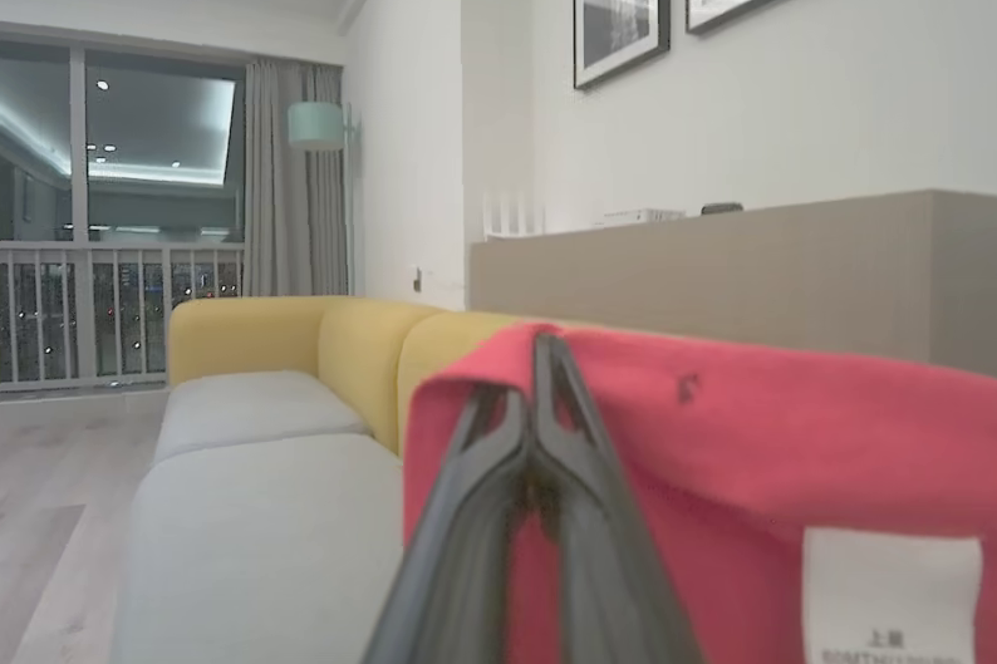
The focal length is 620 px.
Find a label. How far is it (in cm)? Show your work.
Position in the image: (894, 625)
Endpoints: (804, 626), (973, 626)
Size in the image = 973 - 804 = 169 px
Real size ≈ 2.6 cm
Depth = focal length × real size / size in the image = 620 × 2.6 / 169 = 9.5 cm
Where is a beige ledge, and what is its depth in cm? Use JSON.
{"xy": [761, 262], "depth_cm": 101.0}
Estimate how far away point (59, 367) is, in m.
3.42
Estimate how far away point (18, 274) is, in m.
3.32
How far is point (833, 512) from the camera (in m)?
0.10
